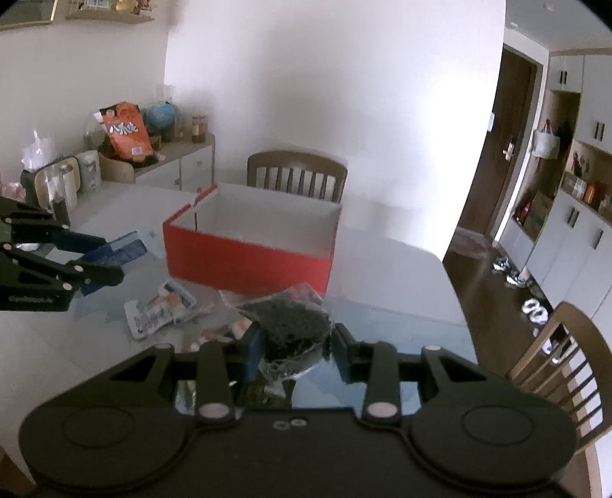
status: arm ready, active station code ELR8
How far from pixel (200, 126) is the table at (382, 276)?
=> approx. 1145 mm
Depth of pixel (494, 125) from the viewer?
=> approx. 2075 mm
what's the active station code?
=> the active station code is ELR8.
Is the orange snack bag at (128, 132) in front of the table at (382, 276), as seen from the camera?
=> no
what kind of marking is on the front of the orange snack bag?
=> large printed characters
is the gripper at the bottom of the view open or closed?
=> it's open, with a gap between its two fingers.
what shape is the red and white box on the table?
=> the box is rectangular.
